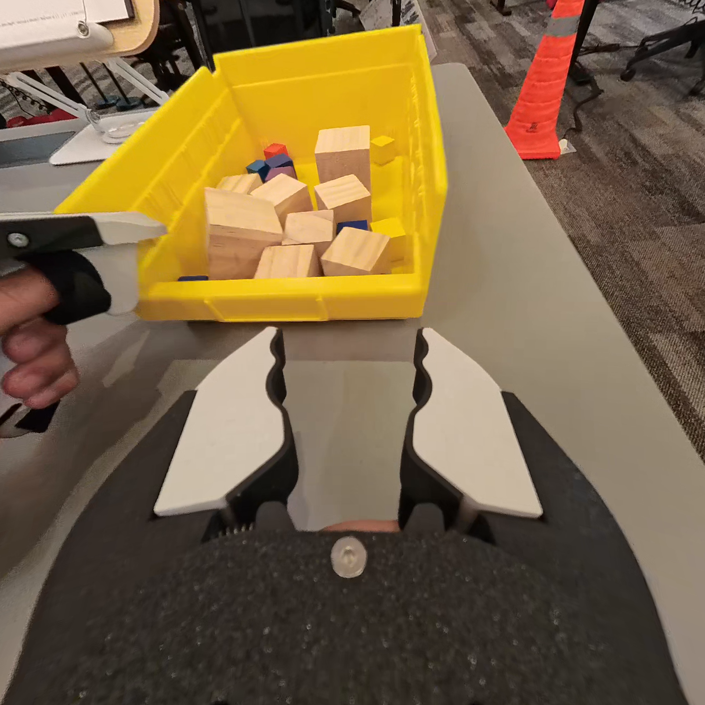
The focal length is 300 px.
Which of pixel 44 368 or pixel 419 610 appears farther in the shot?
pixel 44 368

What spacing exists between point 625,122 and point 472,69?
4.057ft

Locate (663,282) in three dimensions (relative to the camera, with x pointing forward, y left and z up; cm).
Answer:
(102.0, -107.2, 24.1)

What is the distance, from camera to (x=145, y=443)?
0.239 ft

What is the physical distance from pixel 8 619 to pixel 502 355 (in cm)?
31.2

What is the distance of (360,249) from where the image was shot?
211 millimetres

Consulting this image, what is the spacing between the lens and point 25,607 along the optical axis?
0.154 m

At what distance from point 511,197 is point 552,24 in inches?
64.39

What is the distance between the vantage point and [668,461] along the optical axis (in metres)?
0.154

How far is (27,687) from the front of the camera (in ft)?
0.130

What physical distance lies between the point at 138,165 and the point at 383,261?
194 millimetres

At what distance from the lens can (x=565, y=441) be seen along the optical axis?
16.6cm

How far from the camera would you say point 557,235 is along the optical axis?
25.2 cm

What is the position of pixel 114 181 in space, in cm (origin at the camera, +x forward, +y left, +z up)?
(19.9, 16.1, 11.5)

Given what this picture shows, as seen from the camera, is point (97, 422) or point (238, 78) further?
point (238, 78)

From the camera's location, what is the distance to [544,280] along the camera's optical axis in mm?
228

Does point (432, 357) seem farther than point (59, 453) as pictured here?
No

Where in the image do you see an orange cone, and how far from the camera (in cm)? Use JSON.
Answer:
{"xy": [542, 95], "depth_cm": 133.9}
